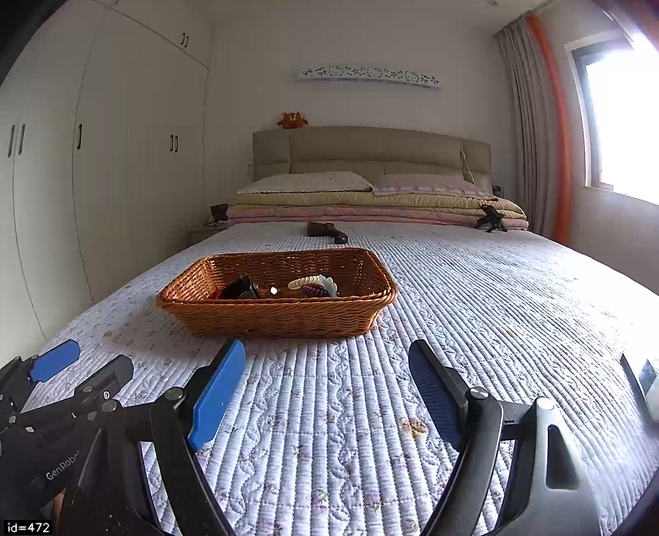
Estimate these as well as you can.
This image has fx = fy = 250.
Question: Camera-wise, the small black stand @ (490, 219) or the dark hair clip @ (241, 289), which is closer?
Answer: Between the small black stand @ (490, 219) and the dark hair clip @ (241, 289), the lens is nearest to the dark hair clip.

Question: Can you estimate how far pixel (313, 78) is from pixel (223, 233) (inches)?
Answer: The straight-line distance between pixel (223, 233) and pixel (313, 78) is 59.8 inches.

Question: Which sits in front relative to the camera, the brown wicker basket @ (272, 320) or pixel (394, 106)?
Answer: In the comparison between the brown wicker basket @ (272, 320) and pixel (394, 106), the closer to the camera is the brown wicker basket @ (272, 320).

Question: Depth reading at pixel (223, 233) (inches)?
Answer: Pixel (223, 233) sits 38.1 inches from the camera.

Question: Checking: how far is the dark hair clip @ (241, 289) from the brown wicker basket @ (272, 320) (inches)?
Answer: The Euclidean distance from the dark hair clip @ (241, 289) to the brown wicker basket @ (272, 320) measures 2.8 inches.

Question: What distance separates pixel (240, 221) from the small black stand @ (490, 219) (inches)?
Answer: The straight-line distance between pixel (240, 221) and the small black stand @ (490, 219) is 51.4 inches.

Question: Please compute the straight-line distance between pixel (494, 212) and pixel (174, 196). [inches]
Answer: The straight-line distance between pixel (494, 212) and pixel (174, 196) is 78.8 inches.

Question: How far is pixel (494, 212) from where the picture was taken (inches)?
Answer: Pixel (494, 212) is at a depth of 41.9 inches.

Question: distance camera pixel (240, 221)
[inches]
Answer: From where the picture was taken, pixel (240, 221) is about 48.2 inches away.

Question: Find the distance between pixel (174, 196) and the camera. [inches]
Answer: The image puts pixel (174, 196) at a depth of 58.8 inches.

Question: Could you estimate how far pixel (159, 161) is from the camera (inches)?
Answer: From the lens, pixel (159, 161) is about 50.1 inches away.

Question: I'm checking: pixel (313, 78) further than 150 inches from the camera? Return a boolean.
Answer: false

